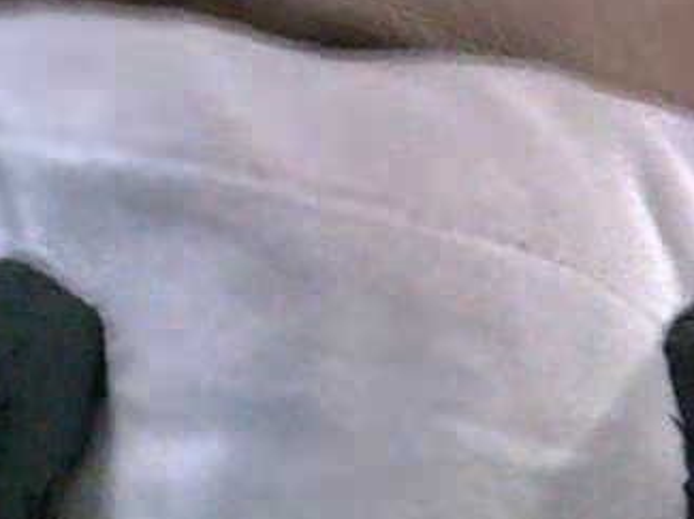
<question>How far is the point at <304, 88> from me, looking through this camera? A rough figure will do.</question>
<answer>The point at <304, 88> sits about 10 cm away.</answer>
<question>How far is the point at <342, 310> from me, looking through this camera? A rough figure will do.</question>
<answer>The point at <342, 310> sits about 9 cm away.</answer>
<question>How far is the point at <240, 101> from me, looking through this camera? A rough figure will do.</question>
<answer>The point at <240, 101> sits about 10 cm away.</answer>
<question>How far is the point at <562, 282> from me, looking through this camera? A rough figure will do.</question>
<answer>The point at <562, 282> sits about 10 cm away.</answer>
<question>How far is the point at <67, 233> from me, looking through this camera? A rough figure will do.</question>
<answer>The point at <67, 233> sits about 10 cm away.</answer>
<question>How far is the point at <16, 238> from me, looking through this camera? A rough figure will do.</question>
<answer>The point at <16, 238> sits about 10 cm away.</answer>
